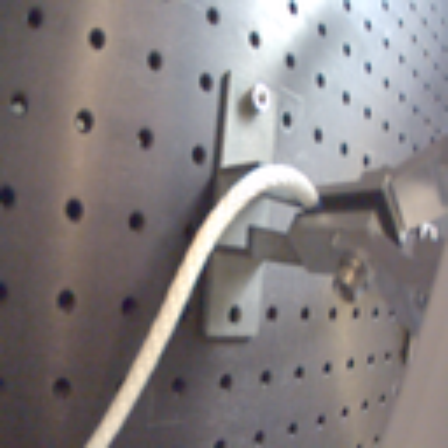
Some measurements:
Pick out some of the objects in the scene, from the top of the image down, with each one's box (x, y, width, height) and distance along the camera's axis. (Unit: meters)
- gray metal bracket: [203, 74, 98, 266]; 0.162 m
- silver screw: [252, 84, 18, 28]; 0.162 m

